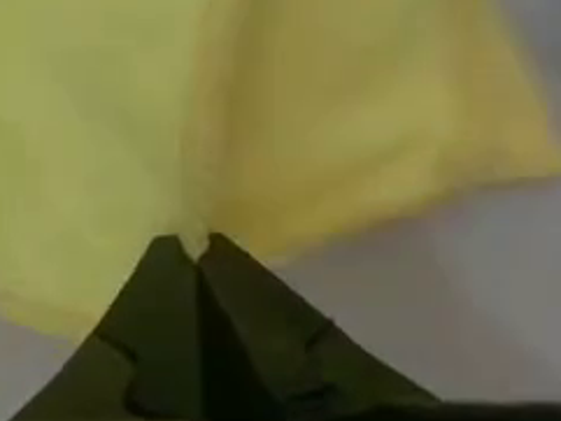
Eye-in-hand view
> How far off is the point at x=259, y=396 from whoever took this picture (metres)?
About 0.071 metres.
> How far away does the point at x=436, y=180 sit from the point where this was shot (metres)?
That's 0.147 metres.
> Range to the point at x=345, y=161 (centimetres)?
About 14.5 centimetres.
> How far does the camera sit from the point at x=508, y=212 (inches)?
Looks like 6.1 inches.
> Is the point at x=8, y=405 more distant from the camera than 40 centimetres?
No
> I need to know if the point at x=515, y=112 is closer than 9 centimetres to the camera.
No
